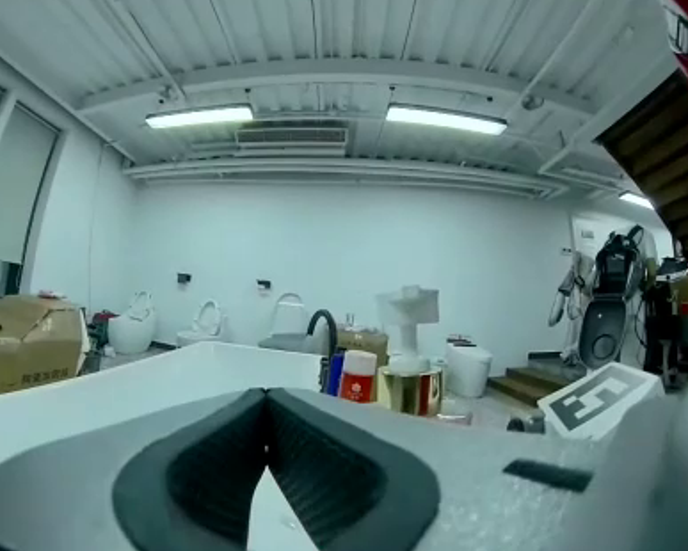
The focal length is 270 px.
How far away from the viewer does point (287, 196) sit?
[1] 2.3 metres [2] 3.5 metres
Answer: [2] 3.5 metres
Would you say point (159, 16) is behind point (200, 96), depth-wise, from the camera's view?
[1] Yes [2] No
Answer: [2] No
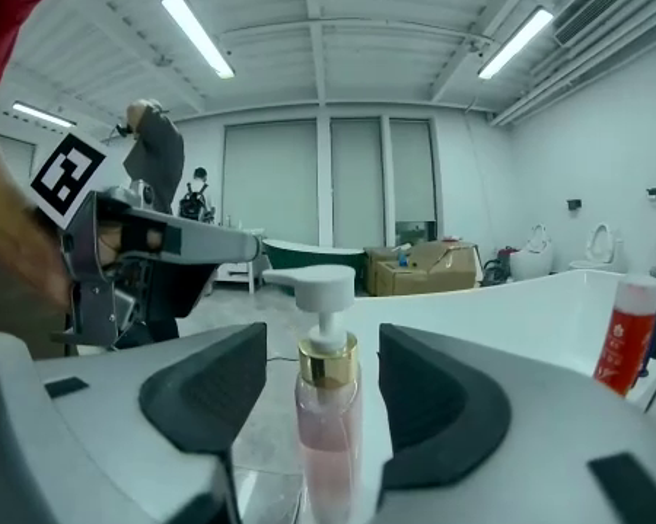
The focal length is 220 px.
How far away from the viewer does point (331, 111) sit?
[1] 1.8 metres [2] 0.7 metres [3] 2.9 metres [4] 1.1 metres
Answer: [3] 2.9 metres
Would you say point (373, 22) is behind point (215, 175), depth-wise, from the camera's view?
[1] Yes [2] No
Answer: [2] No
